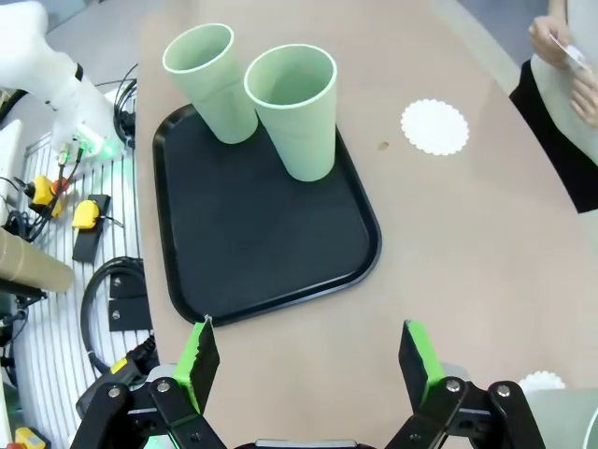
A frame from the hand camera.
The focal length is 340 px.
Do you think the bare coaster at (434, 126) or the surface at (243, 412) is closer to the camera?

surface at (243, 412)

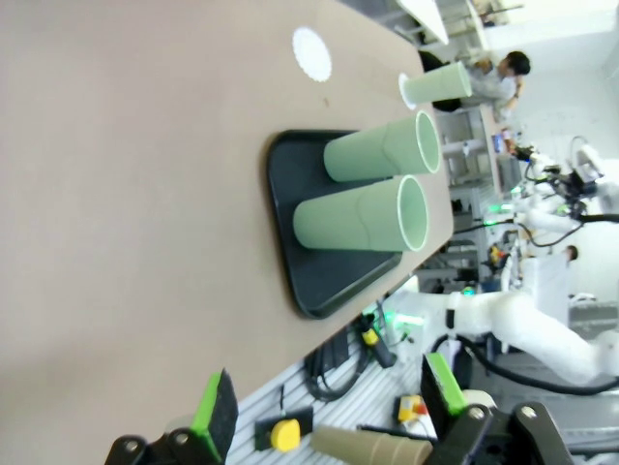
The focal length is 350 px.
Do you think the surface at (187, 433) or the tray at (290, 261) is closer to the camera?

surface at (187, 433)

